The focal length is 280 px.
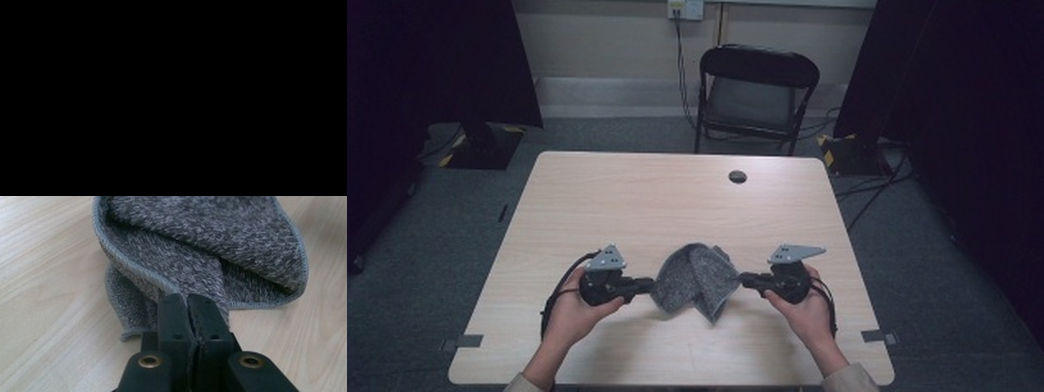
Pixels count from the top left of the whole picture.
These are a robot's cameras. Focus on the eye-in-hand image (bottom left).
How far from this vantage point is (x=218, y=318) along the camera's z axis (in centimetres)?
9.2

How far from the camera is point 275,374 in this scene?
0.07 meters

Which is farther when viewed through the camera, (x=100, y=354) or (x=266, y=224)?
(x=266, y=224)

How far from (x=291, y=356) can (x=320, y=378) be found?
2.4cm

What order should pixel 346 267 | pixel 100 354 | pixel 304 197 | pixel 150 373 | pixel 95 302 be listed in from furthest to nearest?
pixel 304 197, pixel 346 267, pixel 95 302, pixel 100 354, pixel 150 373

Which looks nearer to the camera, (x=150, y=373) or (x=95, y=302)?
(x=150, y=373)

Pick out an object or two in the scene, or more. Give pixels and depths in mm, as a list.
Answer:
- grey cloth [206, 230]: 197 mm

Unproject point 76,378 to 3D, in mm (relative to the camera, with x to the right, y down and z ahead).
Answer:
(-57, 50, 159)

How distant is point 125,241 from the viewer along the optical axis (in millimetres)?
193

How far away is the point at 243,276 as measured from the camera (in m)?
0.22

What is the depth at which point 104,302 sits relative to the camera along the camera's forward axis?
0.640ft

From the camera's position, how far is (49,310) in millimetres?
182

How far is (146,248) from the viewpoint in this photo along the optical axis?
194mm

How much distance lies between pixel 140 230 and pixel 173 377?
0.14 metres

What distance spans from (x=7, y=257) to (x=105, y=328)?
0.10 meters

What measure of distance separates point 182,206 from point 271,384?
0.16 m

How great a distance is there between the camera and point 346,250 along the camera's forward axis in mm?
305

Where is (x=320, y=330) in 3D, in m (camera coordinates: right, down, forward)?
(0.116, 0.030, 0.225)
